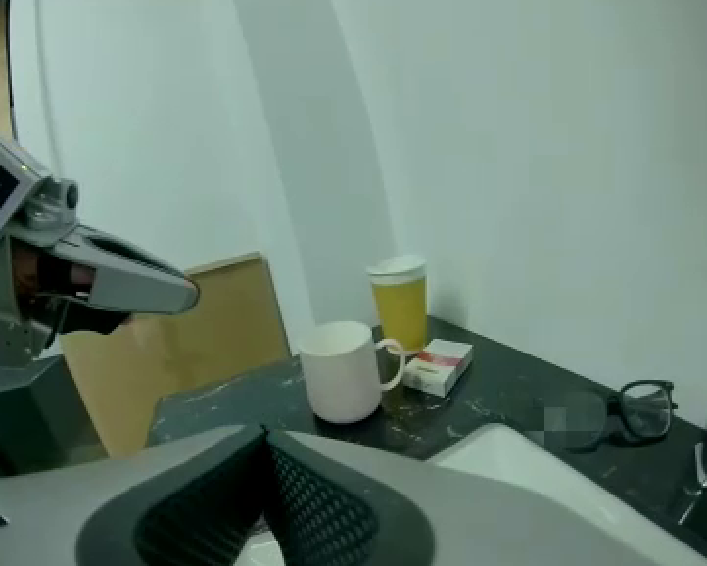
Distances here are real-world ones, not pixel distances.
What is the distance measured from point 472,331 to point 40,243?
0.53 m

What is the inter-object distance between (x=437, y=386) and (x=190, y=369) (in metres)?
0.68

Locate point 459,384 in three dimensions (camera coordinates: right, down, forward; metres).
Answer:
(0.131, 0.121, 0.357)

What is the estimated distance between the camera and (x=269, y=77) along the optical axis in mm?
439

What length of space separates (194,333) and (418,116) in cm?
72.5

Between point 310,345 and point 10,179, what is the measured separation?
0.985ft

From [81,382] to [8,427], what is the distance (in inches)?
36.85

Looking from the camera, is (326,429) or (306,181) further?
(306,181)

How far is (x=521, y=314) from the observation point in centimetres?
39.4

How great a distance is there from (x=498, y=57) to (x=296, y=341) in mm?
688

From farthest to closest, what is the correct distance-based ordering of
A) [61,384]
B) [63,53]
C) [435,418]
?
[61,384]
[63,53]
[435,418]

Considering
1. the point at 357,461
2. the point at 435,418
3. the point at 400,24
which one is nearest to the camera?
the point at 357,461

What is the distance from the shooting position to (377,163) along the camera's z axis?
0.56 meters

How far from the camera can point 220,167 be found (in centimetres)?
72.0

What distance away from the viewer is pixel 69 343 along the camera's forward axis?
1.775ft

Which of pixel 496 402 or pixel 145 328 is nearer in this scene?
pixel 496 402

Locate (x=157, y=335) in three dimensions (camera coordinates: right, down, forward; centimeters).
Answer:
(-51.6, 14.7, 66.9)

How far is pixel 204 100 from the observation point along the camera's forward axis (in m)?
0.67

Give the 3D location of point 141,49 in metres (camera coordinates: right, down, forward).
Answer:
(-0.542, -0.672, 0.553)

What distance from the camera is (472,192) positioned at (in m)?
0.41

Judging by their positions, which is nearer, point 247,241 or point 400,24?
point 400,24

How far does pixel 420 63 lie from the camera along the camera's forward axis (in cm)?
39.2

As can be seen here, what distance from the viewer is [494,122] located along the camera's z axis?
342mm
